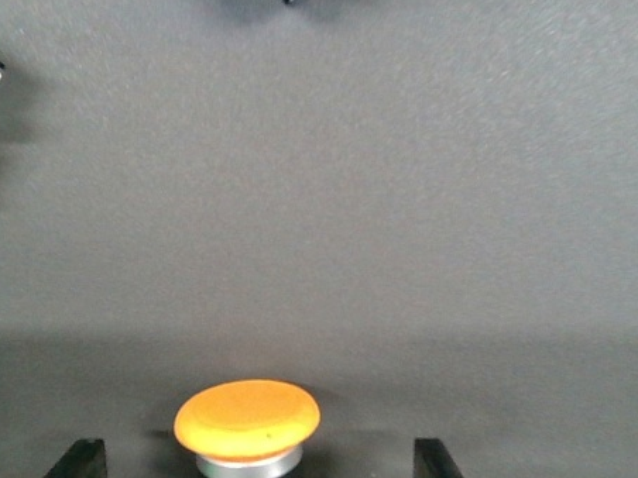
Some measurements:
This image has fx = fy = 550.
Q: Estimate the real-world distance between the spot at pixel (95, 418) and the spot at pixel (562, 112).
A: The direct distance between the spot at pixel (95, 418) and the spot at pixel (562, 112) works out to 16.6 centimetres.
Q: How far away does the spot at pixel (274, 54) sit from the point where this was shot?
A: The camera is separated from the spot at pixel (274, 54) by 15.8 centimetres.
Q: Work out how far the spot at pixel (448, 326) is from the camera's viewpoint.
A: From where the picture was taken, the spot at pixel (448, 326) is about 16.5 centimetres away.
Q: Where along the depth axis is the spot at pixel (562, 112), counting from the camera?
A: The camera is separated from the spot at pixel (562, 112) by 16.3 centimetres.
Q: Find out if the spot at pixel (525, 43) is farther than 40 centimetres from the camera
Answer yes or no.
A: no
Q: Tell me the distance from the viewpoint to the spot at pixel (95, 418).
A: By my estimate, the spot at pixel (95, 418) is 16.2 centimetres from the camera.
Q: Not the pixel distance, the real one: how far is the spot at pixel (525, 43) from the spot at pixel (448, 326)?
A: The distance from the spot at pixel (525, 43) to the spot at pixel (448, 326) is 8.4 centimetres.
